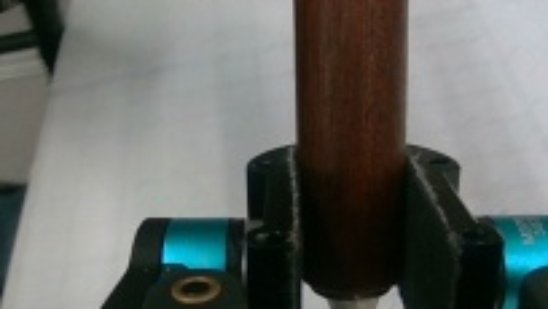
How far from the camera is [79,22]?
38.6 cm

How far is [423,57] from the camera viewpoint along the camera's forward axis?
1.013 feet

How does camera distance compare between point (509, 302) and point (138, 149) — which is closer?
point (509, 302)

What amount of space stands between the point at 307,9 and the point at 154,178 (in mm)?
211

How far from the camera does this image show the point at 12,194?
1.295 feet

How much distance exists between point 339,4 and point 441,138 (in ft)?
0.648

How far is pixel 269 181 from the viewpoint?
9.0cm

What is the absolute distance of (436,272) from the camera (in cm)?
7.9

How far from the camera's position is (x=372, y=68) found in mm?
87

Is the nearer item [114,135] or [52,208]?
[52,208]

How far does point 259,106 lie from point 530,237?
23.8cm

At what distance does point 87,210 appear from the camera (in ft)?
0.918

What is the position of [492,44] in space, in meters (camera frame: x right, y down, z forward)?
(0.115, -0.058, 0.305)

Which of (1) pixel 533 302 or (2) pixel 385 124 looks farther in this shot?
(2) pixel 385 124

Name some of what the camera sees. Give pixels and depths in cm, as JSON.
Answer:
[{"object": "handle", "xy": [350, 55], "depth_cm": 8.7}]

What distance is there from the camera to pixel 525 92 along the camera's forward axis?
280 mm

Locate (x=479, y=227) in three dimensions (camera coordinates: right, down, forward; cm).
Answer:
(2.6, 0.9, 7.4)
